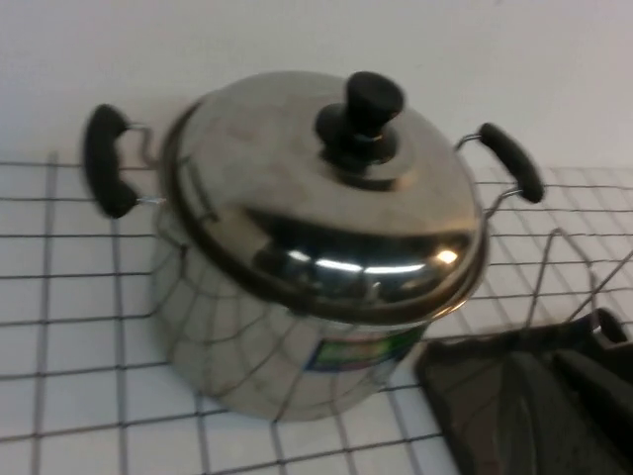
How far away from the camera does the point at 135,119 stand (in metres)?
0.543

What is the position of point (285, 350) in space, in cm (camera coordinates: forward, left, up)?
(36.7, 1.7, -6.5)

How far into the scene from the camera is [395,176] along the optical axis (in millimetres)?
360

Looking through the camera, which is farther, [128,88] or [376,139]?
[128,88]

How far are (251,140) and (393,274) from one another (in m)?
0.115

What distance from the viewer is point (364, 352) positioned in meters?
0.358

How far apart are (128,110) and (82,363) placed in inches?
9.23

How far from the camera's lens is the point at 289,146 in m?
0.353

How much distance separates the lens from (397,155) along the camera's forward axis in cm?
37.2

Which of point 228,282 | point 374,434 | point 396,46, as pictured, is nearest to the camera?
point 228,282

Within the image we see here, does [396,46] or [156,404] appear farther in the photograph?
[396,46]

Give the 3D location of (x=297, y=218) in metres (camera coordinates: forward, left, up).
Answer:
(0.325, 0.008, 0.015)

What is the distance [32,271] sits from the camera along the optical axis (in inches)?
18.14

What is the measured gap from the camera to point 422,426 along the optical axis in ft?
1.495

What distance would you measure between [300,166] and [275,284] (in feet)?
0.233

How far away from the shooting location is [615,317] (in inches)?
22.28

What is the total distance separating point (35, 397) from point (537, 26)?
55.4 centimetres

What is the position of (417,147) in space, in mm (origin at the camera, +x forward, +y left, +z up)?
(388, -68, 63)

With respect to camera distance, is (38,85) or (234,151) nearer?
(234,151)

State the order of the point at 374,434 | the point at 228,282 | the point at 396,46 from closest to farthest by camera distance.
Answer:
the point at 228,282 → the point at 374,434 → the point at 396,46

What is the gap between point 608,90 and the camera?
27.49 inches

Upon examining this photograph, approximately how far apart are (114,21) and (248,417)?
324mm

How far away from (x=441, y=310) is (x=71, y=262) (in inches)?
11.59
